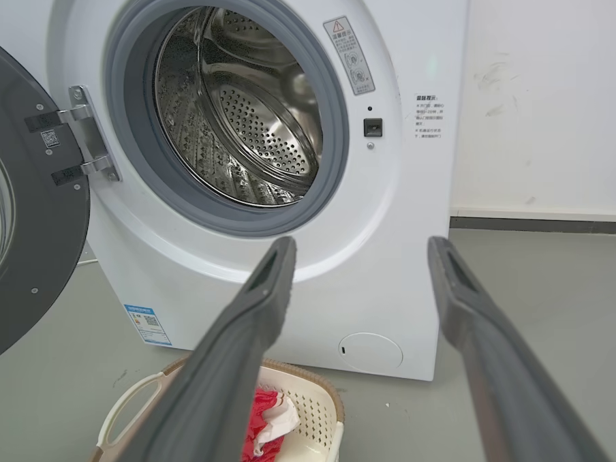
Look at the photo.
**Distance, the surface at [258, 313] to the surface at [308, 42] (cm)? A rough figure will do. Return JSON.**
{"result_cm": 36}

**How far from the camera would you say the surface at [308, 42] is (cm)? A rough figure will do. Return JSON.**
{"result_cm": 37}

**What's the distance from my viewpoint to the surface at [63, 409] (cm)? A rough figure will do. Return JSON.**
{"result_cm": 70}

